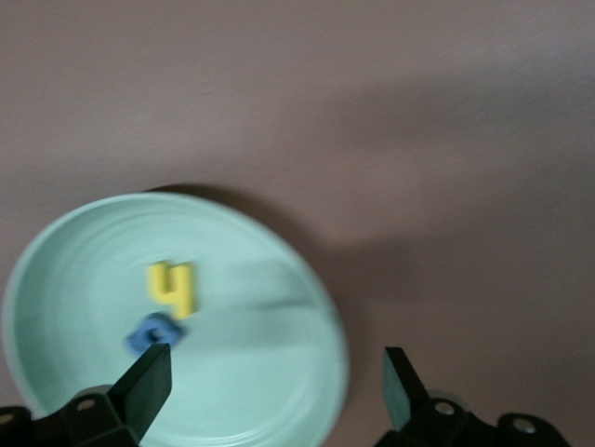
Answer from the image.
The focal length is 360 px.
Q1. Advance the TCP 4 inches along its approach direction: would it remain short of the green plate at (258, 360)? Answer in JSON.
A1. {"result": false}

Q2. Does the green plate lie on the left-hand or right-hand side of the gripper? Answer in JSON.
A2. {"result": "left"}

